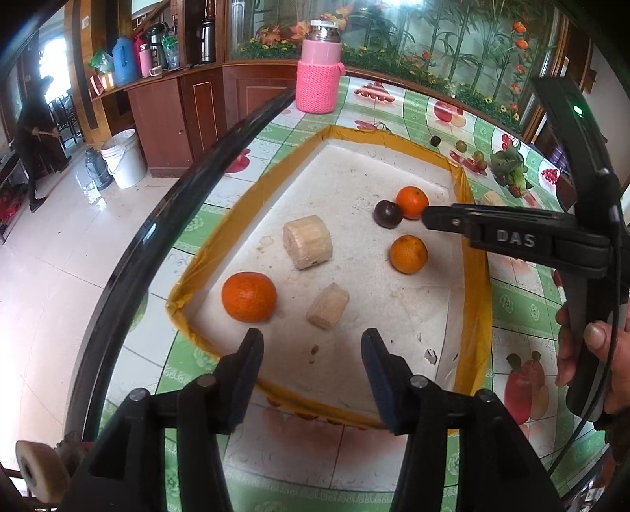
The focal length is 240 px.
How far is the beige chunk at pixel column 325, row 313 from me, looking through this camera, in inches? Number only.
5.7
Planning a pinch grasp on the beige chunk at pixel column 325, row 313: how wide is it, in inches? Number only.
0.7
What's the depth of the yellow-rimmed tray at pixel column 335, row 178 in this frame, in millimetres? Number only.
256
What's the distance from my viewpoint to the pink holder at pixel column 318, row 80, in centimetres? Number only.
31.5
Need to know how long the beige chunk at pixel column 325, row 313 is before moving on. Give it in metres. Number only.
0.028
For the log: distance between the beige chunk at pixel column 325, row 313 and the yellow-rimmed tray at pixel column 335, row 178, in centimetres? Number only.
17.2
